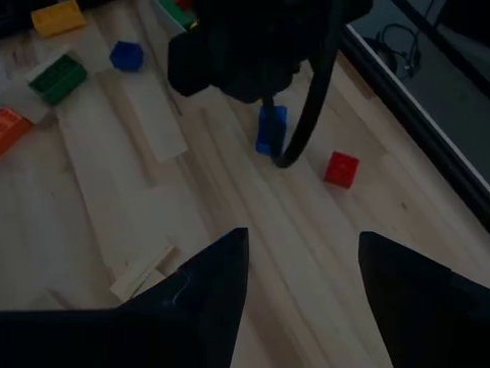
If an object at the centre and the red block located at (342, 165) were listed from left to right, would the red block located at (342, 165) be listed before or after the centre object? after
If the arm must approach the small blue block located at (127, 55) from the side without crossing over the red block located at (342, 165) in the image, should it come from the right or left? left
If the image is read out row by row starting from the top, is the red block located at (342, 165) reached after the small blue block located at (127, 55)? yes
